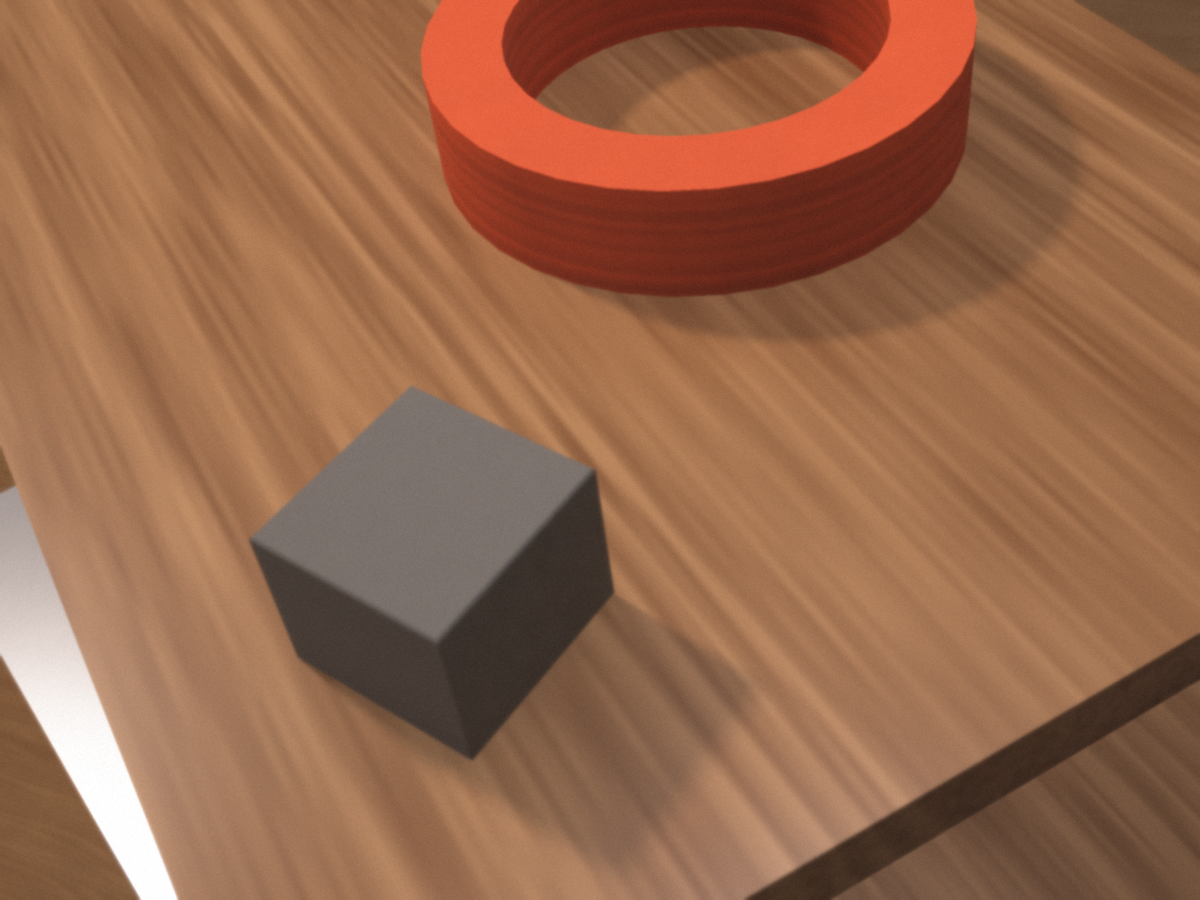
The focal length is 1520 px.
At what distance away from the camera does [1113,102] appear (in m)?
0.305

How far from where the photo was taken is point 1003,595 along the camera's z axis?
8.83 inches

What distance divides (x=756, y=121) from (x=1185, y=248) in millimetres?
89

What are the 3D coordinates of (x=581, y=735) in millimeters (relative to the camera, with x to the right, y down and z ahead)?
(-3, 40, 215)

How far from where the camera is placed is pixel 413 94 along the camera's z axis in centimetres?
33.4

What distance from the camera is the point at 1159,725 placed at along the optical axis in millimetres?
357

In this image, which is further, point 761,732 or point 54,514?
point 54,514

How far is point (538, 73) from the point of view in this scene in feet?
1.068

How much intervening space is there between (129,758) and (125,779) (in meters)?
0.355

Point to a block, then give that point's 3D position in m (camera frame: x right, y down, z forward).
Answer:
(439, 567), at (-0.021, 0.016, 0.202)

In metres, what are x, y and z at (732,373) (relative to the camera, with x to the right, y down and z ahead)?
(0.023, -0.013, 0.263)

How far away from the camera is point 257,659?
9.07 inches

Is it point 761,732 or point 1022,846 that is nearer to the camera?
point 761,732

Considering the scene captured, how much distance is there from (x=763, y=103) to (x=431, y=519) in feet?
0.487

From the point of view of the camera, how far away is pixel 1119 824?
34.1 cm

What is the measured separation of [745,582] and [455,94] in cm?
11.6

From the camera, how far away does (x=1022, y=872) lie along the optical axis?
0.335 meters
